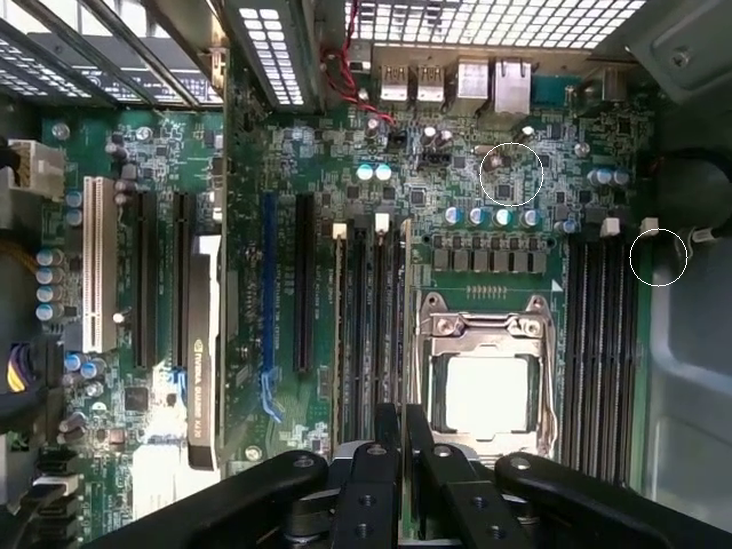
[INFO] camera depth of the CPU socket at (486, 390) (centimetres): 23.2
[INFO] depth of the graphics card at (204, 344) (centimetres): 16.5
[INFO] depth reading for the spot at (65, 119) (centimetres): 22.7
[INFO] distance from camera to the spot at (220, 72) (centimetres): 16.6
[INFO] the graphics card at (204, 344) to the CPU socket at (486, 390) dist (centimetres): 14.3
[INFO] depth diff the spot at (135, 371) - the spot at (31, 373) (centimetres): 3.4
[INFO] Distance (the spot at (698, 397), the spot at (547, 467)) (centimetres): 16.2
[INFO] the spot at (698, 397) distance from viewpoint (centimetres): 21.1
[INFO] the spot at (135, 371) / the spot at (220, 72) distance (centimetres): 15.6
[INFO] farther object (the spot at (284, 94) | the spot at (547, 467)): spot at (284, 94)
